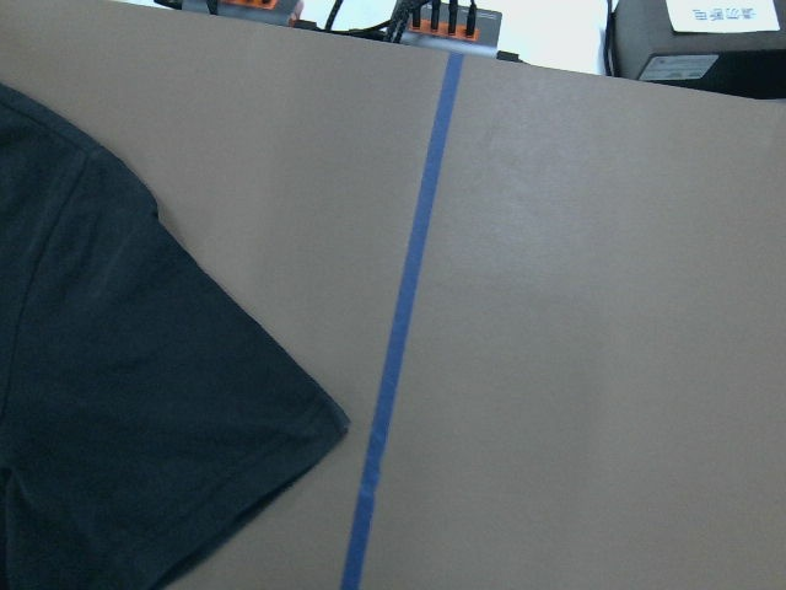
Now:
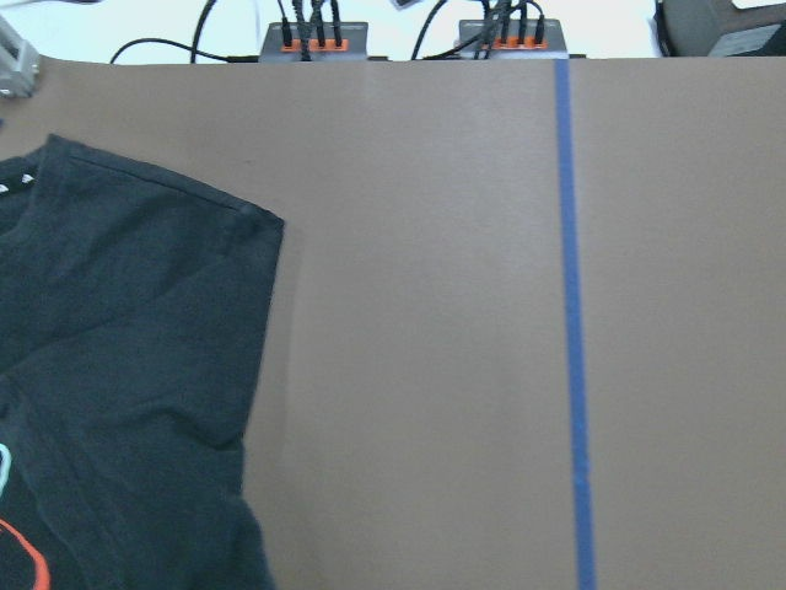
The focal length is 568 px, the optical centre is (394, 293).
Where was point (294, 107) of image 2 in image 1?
[175, 58]
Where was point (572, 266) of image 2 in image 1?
[409, 270]
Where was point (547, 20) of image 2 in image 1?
[483, 11]
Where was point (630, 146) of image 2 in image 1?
[504, 157]
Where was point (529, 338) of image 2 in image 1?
[345, 335]
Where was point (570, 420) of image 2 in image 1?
[362, 426]
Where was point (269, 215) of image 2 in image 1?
[118, 163]
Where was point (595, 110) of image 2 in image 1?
[478, 112]
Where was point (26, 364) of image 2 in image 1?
out of view
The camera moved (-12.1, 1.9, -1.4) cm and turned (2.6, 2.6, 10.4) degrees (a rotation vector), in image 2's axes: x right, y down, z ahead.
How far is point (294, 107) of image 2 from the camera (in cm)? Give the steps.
Match in image 1: (175, 58)
Lens distortion: small
Without the rotation = (175, 58) rotated by (-2.6, -2.6, -10.4) degrees = (112, 129)
Disparity in x = 112 - 294 = -182 px
Pixels from centre = 112 - 394 = -282 px
Depth = (focal length · move right - pixels from centre · move ahead) / disparity = (568 · (-12.1) - (-282) · (-1.4)) / (-182) = (-6872.8 - 394.8) / (-182) = -7267.6 / (-182) = 39.9 cm
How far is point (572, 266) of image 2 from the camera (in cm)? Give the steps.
Match in image 1: (409, 270)
Lens distortion: small
Without the rotation = (409, 270) rotated by (-2.6, -2.6, -10.4) degrees = (381, 296)
Disparity in x = 381 - 572 = -191 px
Pixels from centre = 381 - 394 = -13 px
Depth = (focal length · move right - pixels from centre · move ahead) / disparity = (568 · (-12.1) - (-13) · (-1.4)) / (-191) = (-6872.8 - 18.2) / (-191) = -6891 / (-191) = 36.1 cm
